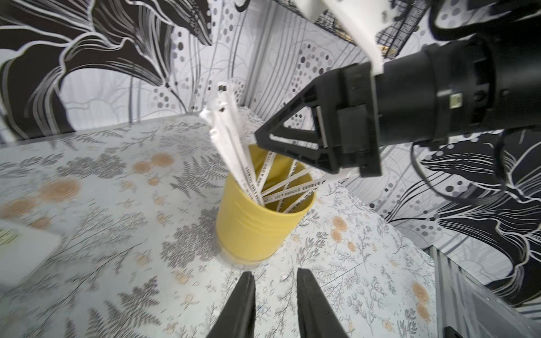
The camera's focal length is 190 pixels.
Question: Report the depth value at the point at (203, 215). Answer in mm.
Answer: 337mm

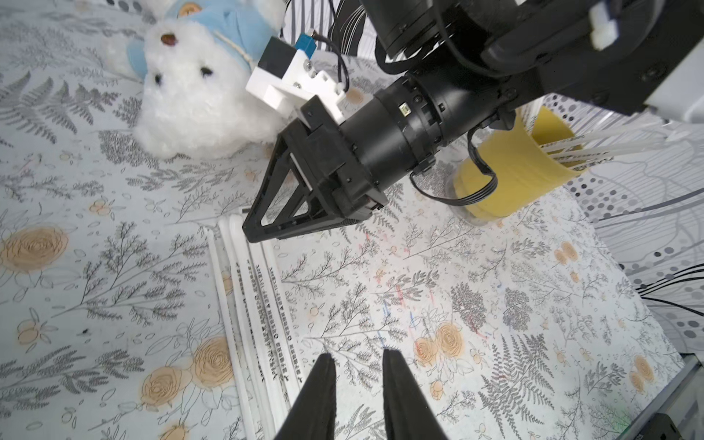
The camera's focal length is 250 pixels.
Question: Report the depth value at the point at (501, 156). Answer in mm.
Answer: 329mm

